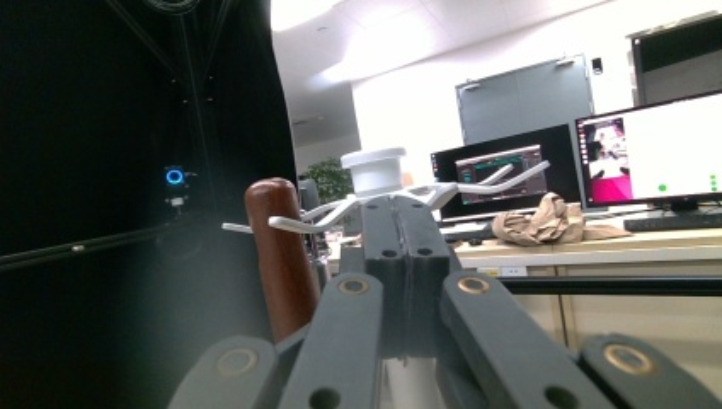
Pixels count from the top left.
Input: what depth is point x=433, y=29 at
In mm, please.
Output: roughly 3735 mm
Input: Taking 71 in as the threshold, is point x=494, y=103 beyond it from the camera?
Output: yes
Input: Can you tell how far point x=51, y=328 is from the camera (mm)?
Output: roughly 1074 mm
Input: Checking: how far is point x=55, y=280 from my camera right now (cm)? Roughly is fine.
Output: roughly 109 cm
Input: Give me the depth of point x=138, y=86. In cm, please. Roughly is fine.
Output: roughly 136 cm
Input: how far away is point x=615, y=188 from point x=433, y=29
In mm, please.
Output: roughly 2940 mm
